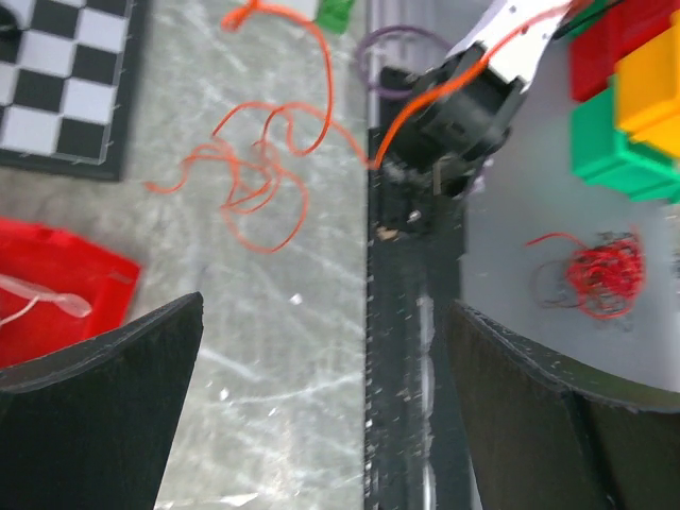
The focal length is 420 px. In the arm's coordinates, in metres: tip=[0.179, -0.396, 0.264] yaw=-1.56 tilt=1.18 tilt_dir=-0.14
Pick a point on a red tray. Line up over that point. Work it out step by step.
Red tray: at (44, 255)
Going straight down, the gripper lands at: (237, 345)
Gap right in the picture: about -0.153 m
Gap up in the picture: about 0.060 m
Picture right, in the arm's axes = (cos(yaw), sin(yaw)) = (cos(-1.56), sin(-1.56)) = (0.011, -1.000)
Picture up, in the arm's axes = (-sin(yaw), cos(yaw)) = (1.000, 0.011)
Move = gap right * picture right + gap up * picture up = -0.153 * (0.011, -1.000) + 0.060 * (1.000, 0.011) = (0.058, 0.154) m
New position = tip + move = (0.179, -0.396) + (0.058, 0.154) = (0.237, -0.242) m
Distance to move = sqrt(0.058^2 + 0.154^2) = 0.165 m
Already lined up (within 0.02 m)? 0.165 >= 0.02, so no
